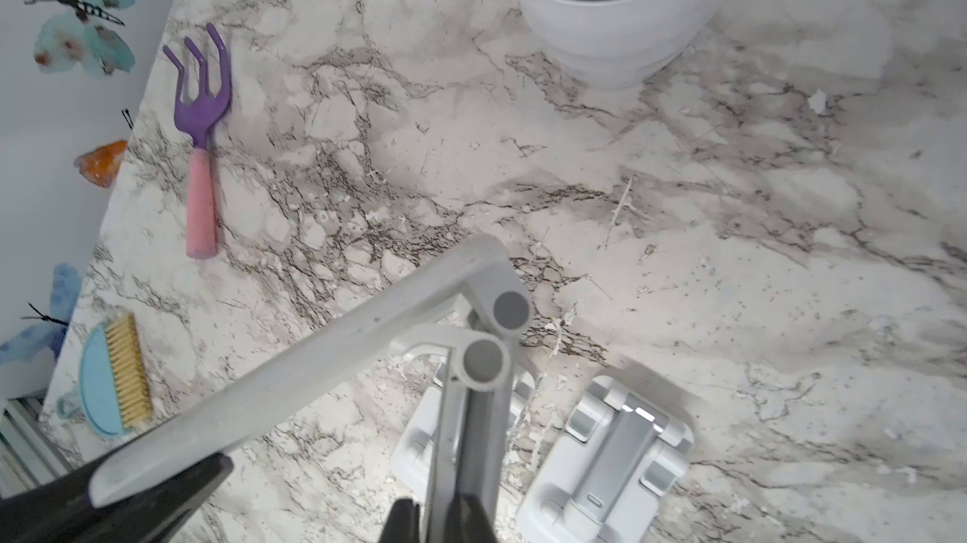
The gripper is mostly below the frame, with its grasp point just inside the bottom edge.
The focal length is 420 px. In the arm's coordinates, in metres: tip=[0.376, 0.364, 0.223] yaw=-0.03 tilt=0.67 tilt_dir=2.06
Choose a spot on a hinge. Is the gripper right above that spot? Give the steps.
Hinge: pixel (483, 360)
Spot straight below the gripper: (540, 395)
Gap right in the picture ≈ 0.015 m, after correcting for the viewing angle (in raw pixels, the point is left of the landing spot)
Gap up in the picture ≈ 0.034 m
Picture right, in the arm's axes = (cos(yaw), sin(yaw)) = (cos(-0.03), sin(-0.03)) = (1.000, -0.030)
Picture up, in the arm's axes = (-sin(yaw), cos(yaw)) = (0.030, 1.000)
Move = gap right × picture right + gap up × picture up = 0.015 × (1.000, -0.030) + 0.034 × (0.030, 1.000) = (0.016, 0.034) m
Target = tip + move = (0.376, 0.364) + (0.016, 0.034) = (0.392, 0.398) m
Length of the move = √(0.016² + 0.034²) = 0.038 m
Lined up (within 0.02 m)? 0.038 ≥ 0.02, so no
